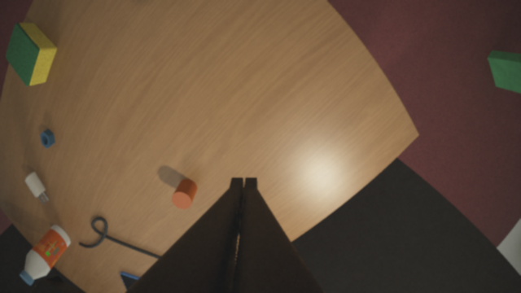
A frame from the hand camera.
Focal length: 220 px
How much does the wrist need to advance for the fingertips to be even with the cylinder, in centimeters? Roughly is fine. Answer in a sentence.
Measured along the approach axis, the fingertips are short of the cylinder by 10 cm.

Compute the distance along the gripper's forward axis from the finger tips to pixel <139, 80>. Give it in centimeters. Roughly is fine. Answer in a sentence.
Along where the gripper points, the separation between its tips and pixel <139, 80> is 14 cm.

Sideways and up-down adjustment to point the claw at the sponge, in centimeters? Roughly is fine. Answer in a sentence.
The alignment correction needed for the sponge in the gripper frame is 29 cm to the left and 11 cm up.

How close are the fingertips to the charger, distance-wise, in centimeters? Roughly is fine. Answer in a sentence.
The distance separating the charger from the fingertips is 43 cm.

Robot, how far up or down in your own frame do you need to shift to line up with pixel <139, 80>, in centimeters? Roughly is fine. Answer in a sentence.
In the eye-in-hand camera, the up/down gap between the gripper's aim and pixel <139, 80> is 5 cm up.

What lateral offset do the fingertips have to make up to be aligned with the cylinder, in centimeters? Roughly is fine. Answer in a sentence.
Measured left/right from the fingertips, the cylinder sits 8 cm to the left.

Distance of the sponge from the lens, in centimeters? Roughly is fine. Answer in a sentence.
The camera's distance to the sponge comes out to 16 cm.

